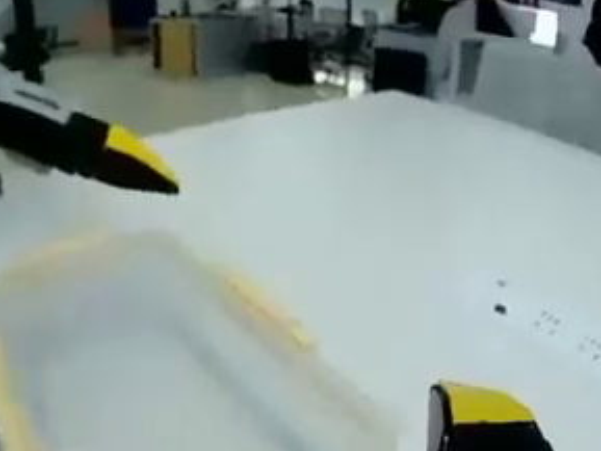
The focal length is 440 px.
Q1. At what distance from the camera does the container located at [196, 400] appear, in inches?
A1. 8.7 inches.

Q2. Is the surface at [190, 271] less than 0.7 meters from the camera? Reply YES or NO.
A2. YES.

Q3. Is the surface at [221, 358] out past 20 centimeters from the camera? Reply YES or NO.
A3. YES.

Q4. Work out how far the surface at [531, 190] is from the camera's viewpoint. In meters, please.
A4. 0.518 meters.

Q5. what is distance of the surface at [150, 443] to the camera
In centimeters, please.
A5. 19.0 centimeters.

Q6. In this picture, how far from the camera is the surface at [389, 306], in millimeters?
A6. 306 millimeters.

